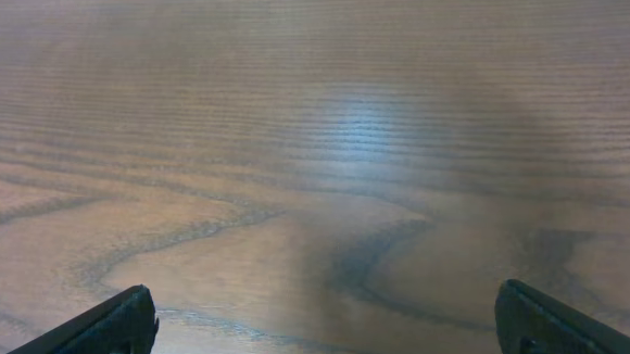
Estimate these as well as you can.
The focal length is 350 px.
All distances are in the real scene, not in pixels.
the spot at pixel (219,28) to the spot at pixel (301,272) dist - 19.3 cm.
d(the spot at pixel (315,160), the spot at pixel (24,117)) - 20.8 cm.
depth reading for the spot at pixel (24,117) - 24.4 cm.
camera-to-spot at pixel (219,28) distance - 26.6 cm.
the spot at pixel (567,317) range from camera - 7.0 cm.
